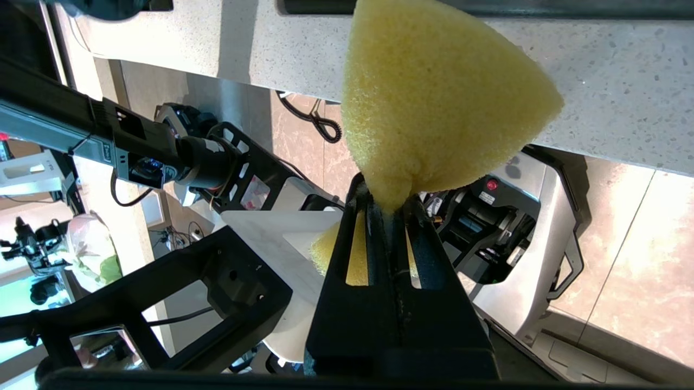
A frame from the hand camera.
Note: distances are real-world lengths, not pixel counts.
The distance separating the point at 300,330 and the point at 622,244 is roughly 122.2 cm.
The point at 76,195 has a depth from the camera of 182.7 cm.
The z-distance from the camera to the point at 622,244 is 110.8 cm.
